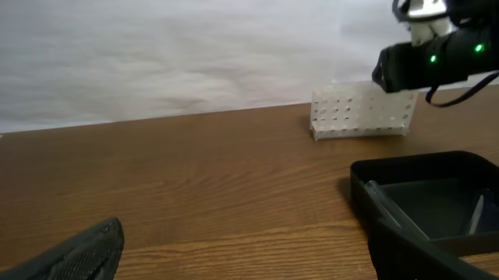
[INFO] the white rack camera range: 46 cm
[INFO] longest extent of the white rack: 19 cm
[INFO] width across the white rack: 10 cm
